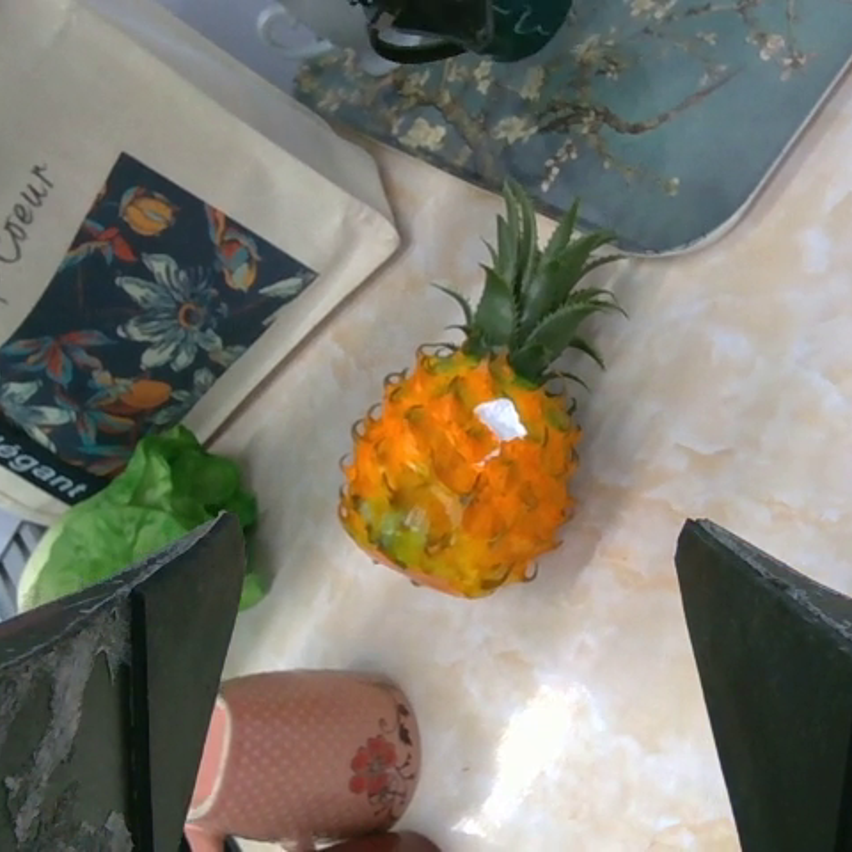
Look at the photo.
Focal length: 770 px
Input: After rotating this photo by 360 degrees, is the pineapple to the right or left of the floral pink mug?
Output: right
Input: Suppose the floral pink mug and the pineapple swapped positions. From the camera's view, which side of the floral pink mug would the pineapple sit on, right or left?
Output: left
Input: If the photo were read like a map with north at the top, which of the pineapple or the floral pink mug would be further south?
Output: the floral pink mug
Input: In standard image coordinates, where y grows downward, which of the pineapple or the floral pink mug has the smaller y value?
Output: the pineapple
